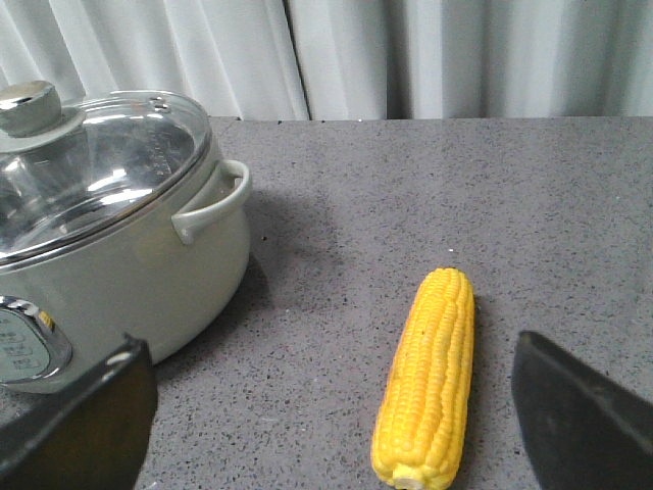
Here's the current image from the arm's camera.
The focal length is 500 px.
[INFO] in-plane offset from the gripper's centerline to the corn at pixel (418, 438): Right: 5 centimeters / down: 12 centimeters
[INFO] L/R offset from the fingertips to the pot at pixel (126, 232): Left: 12 centimeters
[INFO] jaw tips to the corn forward along the approach axis: 11 centimeters
